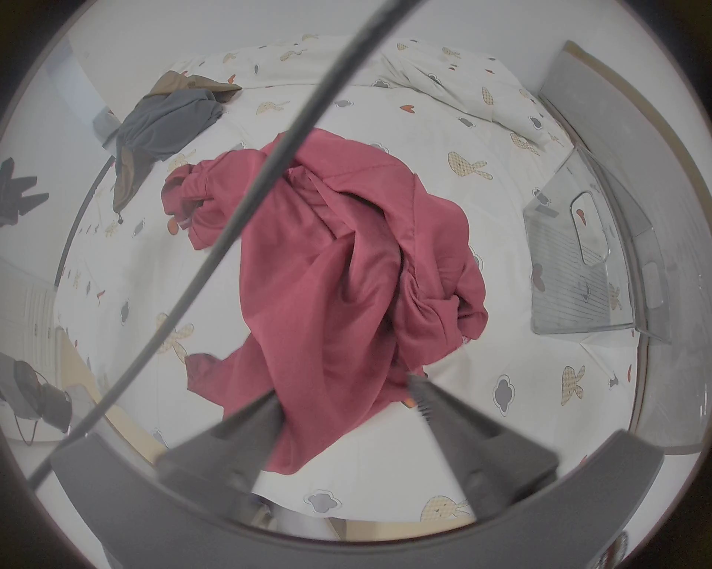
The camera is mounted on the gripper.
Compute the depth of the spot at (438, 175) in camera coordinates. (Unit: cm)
About 26.5cm from the camera.

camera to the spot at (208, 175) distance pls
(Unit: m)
Close to 0.190m.

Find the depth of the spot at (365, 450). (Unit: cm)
Around 17.0cm.

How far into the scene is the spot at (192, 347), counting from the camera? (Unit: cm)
I'd estimate 19.9cm.

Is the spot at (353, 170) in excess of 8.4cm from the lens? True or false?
True

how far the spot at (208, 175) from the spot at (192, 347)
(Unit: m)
~0.226m

